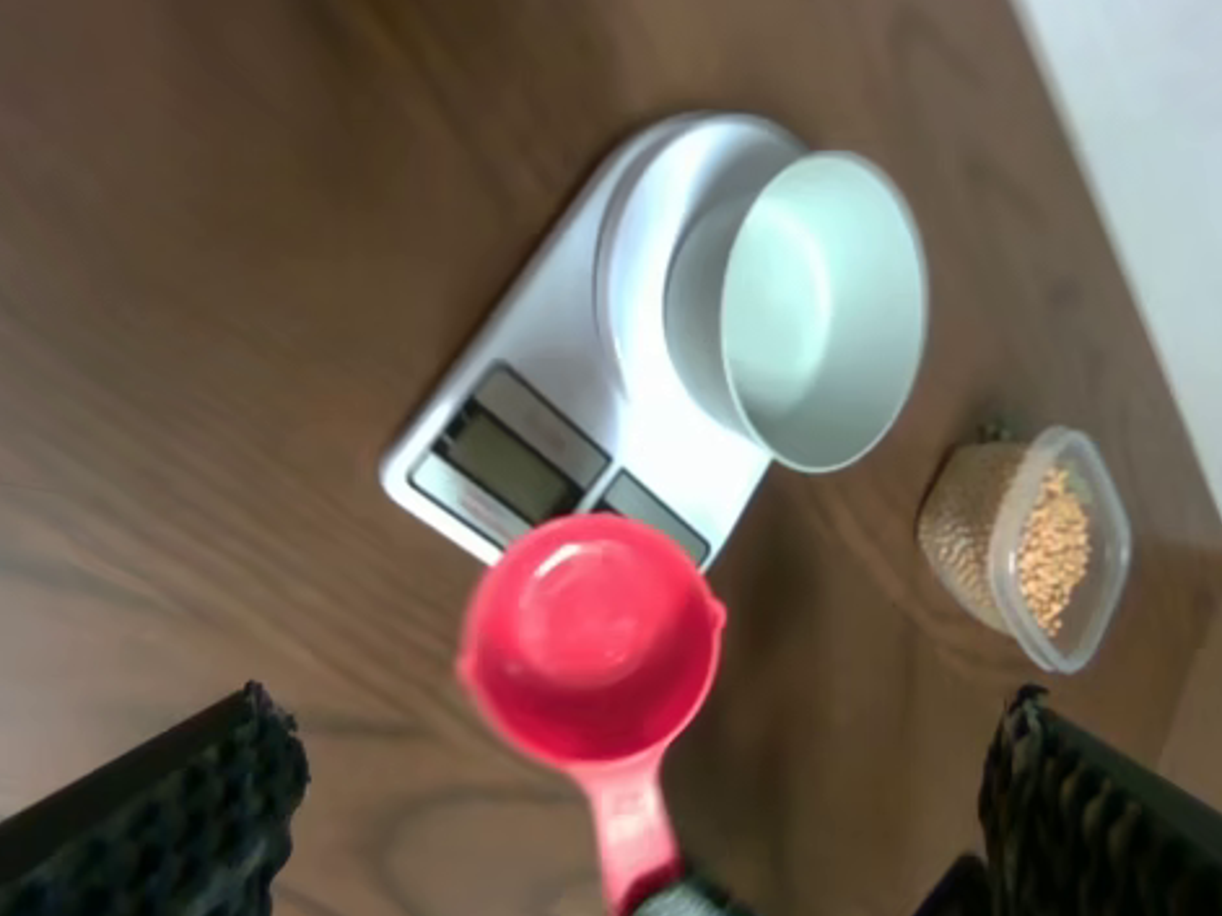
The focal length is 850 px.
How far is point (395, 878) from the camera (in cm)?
33.2
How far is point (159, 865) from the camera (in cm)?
7.6
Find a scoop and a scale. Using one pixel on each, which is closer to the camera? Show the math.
Scoop: at (595, 621), depth ≈ 21.4 cm
Scale: at (559, 429), depth ≈ 32.7 cm
Comparison: 21.4 < 32.7
Answer: scoop
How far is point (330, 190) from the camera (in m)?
0.281
